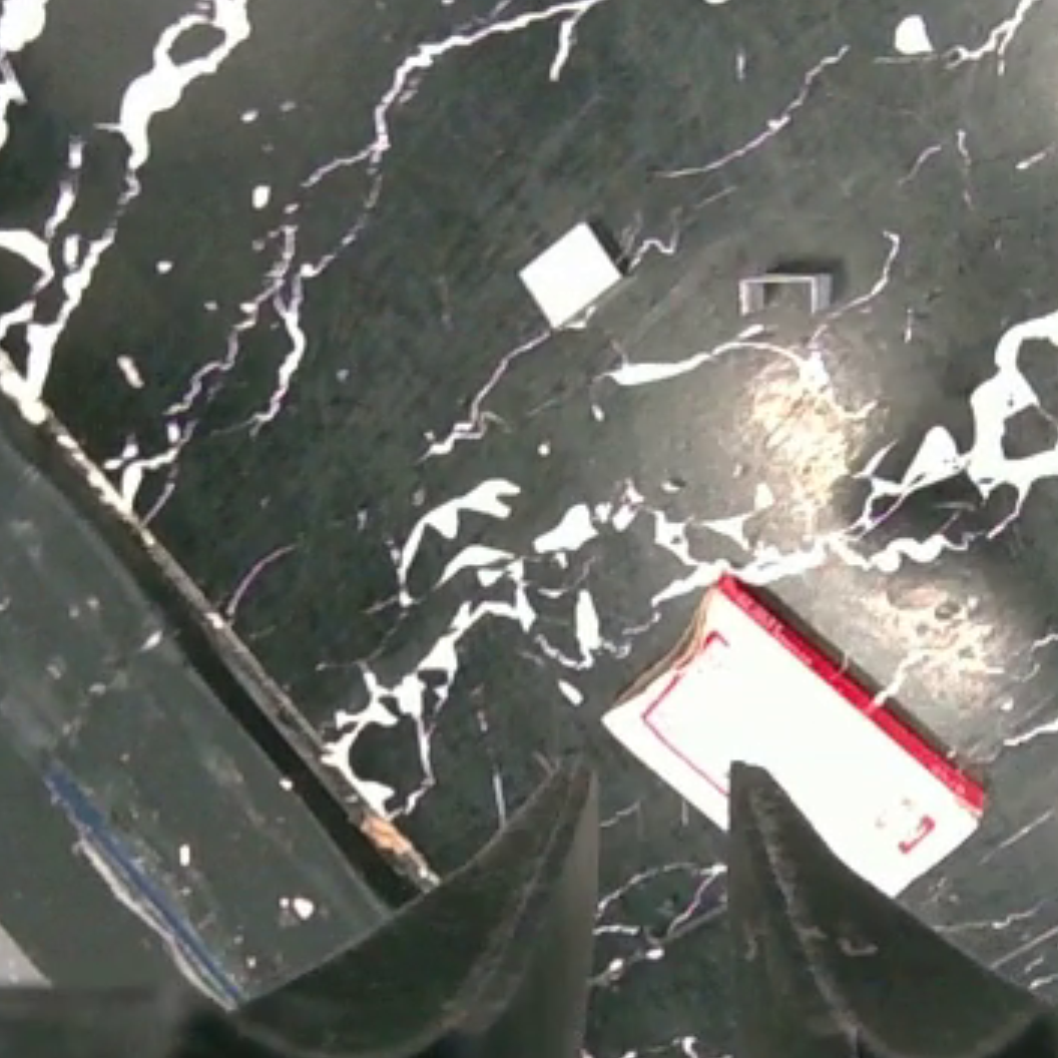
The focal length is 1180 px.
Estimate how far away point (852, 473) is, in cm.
22.2
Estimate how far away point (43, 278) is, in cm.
26.5
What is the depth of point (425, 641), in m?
0.265
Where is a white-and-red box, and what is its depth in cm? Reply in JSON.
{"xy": [746, 692], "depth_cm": 23.1}
